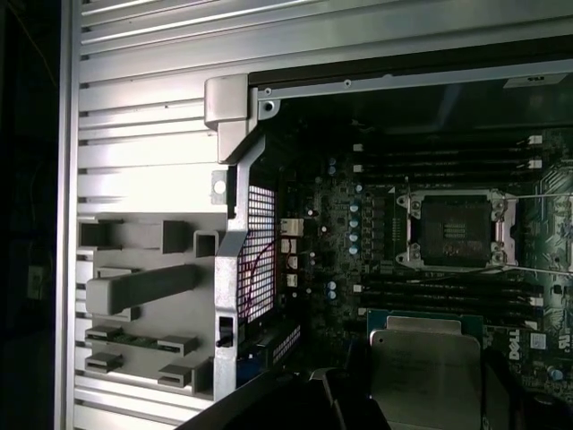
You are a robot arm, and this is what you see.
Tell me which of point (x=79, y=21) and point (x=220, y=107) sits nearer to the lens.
point (x=220, y=107)
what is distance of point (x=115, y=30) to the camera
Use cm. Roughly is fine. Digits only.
44
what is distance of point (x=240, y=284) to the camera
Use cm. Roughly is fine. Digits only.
22
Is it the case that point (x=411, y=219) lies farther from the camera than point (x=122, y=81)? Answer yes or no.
No.
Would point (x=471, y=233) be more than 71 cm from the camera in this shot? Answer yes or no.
No.
